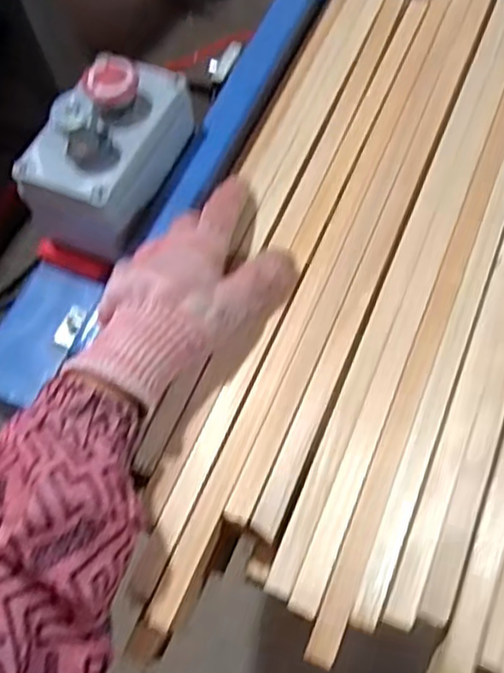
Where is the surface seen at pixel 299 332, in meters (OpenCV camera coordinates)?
(0.030, -0.003, 0.423)

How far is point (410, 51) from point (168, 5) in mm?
1745

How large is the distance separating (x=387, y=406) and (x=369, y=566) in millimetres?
90

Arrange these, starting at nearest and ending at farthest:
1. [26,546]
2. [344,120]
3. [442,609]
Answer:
[26,546] < [442,609] < [344,120]

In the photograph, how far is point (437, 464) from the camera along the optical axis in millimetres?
380

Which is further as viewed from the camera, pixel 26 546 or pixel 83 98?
pixel 83 98

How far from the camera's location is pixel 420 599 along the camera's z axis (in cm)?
35.0

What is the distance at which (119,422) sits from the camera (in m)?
0.36

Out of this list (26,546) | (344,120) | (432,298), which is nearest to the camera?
(26,546)

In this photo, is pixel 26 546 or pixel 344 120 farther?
pixel 344 120

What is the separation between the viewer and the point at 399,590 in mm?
354

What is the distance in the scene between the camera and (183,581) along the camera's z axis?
36.6 centimetres

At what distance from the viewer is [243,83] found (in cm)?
54.6

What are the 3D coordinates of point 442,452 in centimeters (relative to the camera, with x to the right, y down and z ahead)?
(10.7, 6.5, 38.3)

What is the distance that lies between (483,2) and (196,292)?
364 mm

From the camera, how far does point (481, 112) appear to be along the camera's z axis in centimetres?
48.9

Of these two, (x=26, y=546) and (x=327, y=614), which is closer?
(x=26, y=546)

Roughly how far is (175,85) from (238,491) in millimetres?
297

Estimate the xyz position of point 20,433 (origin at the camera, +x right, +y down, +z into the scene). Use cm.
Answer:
(-11.7, 4.9, 34.4)

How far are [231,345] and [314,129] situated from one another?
189 millimetres

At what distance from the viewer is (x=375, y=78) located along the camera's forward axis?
0.52 metres

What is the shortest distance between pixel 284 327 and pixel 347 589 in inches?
6.15

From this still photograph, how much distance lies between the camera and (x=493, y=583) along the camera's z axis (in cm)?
35.1
